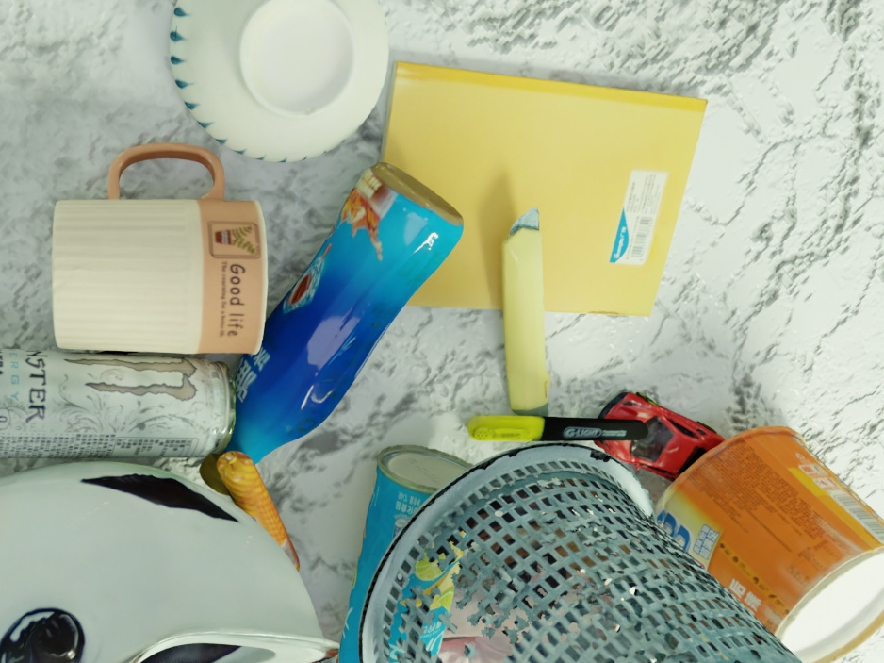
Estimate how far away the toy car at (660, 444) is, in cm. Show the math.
Edge pixels: (600, 412), (698, 459)
Physical span ~ 7.7 cm
Span in the image = sqrt((698 - 600)**2 + (459 - 412)**2) = 109 px
Focal length ~ 860 px
Depth = focal length * physical span / span in the image = 860 * 7.7 / 109 = 60.8 cm
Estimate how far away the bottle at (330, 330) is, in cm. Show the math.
Edge pixels: (425, 186), (228, 450)
Physical span ~ 19.2 cm
Span in the image = sqrt((425 - 228)**2 + (450 - 186)**2) = 329 px
Depth = focal length * physical span / span in the image = 860 * 19.2 / 329 = 50.2 cm
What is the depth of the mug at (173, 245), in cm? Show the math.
Edge pixels: (52, 248), (267, 248)
Physical span ~ 11.6 cm
Span in the image = 267 - 52 = 215 px
Depth = focal length * physical span / span in the image = 860 * 11.6 / 215 = 46.4 cm
